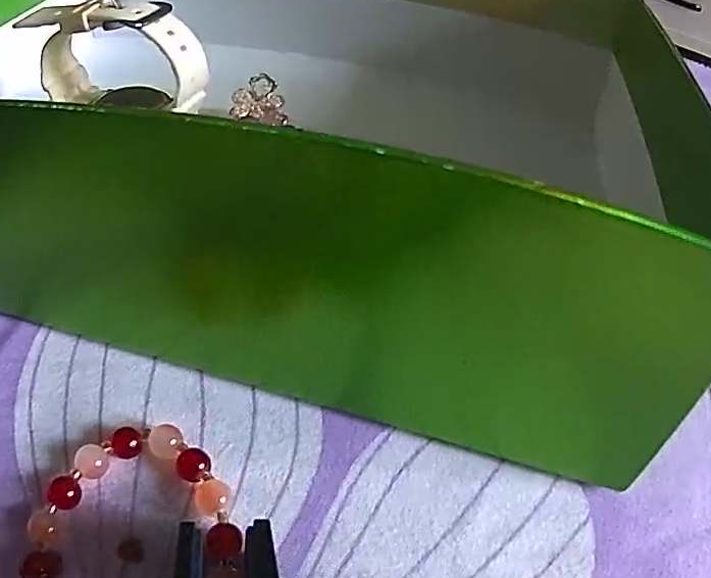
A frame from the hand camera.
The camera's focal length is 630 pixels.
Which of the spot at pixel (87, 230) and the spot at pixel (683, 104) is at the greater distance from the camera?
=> the spot at pixel (683, 104)
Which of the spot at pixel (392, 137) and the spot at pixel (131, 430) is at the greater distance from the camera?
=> the spot at pixel (392, 137)
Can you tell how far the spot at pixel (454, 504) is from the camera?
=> 13.8 cm
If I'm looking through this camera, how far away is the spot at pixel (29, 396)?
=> 14.6 cm
